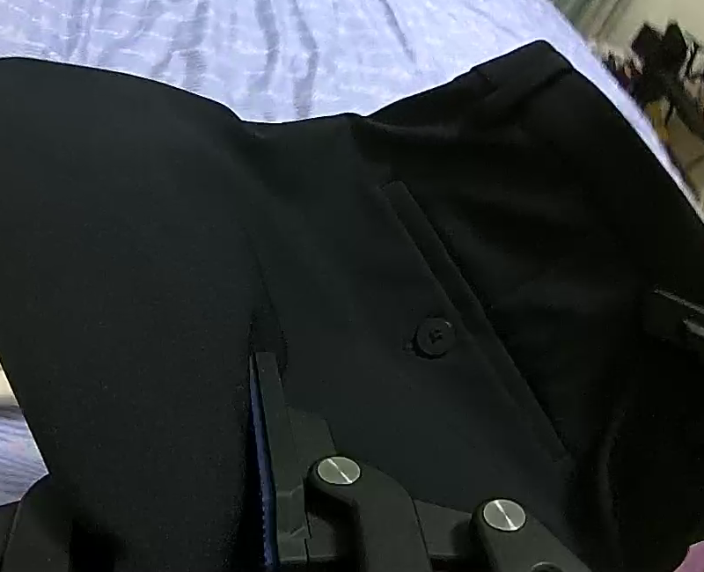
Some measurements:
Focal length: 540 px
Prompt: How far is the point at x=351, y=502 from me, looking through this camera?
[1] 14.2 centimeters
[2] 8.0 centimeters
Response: 2

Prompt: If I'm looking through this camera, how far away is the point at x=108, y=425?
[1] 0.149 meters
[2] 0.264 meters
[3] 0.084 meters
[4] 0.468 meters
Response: 3

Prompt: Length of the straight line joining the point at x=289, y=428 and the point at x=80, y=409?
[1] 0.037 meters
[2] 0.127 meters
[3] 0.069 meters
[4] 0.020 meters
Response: 1

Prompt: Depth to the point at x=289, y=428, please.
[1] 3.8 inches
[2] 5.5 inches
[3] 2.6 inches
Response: 1

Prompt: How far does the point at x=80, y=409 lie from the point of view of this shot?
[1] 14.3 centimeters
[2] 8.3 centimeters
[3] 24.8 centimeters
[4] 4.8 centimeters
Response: 2

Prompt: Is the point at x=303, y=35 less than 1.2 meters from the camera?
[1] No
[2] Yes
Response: 2

